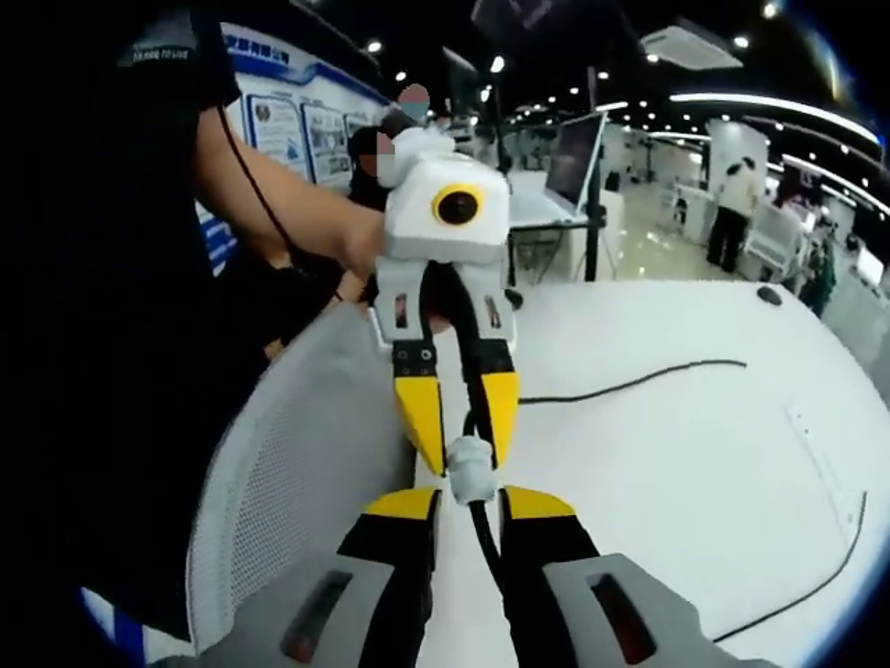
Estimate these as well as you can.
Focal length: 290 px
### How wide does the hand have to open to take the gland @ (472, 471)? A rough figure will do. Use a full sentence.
The gland @ (472, 471) has a width of 2 cm.

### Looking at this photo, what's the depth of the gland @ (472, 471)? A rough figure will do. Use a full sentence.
The depth of the gland @ (472, 471) is 12 cm.

